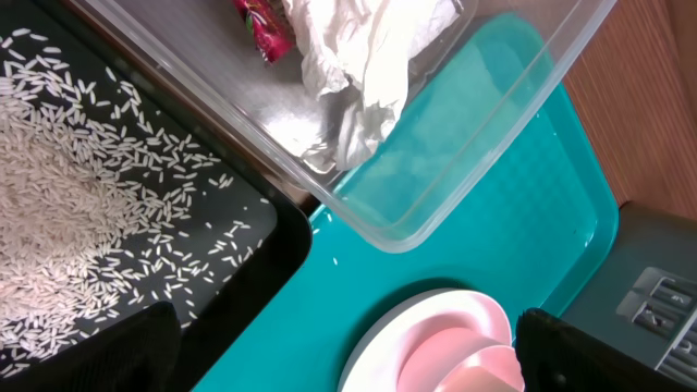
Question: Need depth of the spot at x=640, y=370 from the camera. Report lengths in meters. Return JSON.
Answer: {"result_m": 0.06}

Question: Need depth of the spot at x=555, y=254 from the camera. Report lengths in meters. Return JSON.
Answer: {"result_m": 0.37}

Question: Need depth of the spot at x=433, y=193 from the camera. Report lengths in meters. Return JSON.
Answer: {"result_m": 0.16}

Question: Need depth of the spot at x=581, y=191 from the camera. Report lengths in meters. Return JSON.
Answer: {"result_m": 0.36}

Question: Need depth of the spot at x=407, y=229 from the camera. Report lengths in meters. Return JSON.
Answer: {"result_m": 0.16}

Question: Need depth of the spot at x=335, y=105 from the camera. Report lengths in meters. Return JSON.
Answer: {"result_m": 0.23}

